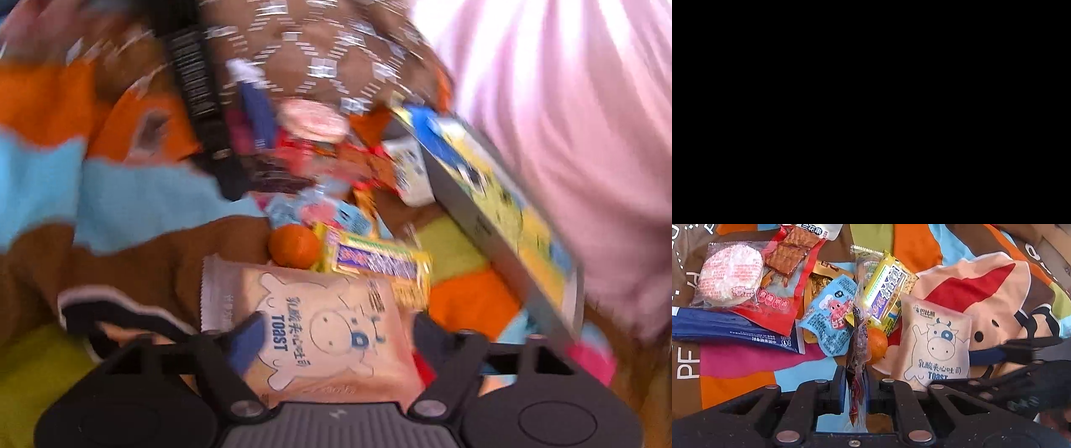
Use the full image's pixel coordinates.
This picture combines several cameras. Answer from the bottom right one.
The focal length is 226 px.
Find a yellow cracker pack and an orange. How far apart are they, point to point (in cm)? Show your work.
Yellow cracker pack: pixel (887, 287), depth ~ 25.8 cm
Orange: pixel (878, 345), depth ~ 21.3 cm
Offset across the image ~ 6.2 cm
Depth offset = 25.8 - 21.3 = 4.5 cm
Straight-line distance = sqrt(offset across the image**2 + depth offset**2) = sqrt(6.2**2 + 4.5**2) = 7.7 cm
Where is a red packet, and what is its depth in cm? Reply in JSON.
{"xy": [789, 278], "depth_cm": 23.7}
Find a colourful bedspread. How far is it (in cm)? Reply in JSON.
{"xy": [737, 363], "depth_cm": 18.7}
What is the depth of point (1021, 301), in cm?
28.5
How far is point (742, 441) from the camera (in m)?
0.052
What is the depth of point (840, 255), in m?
0.285
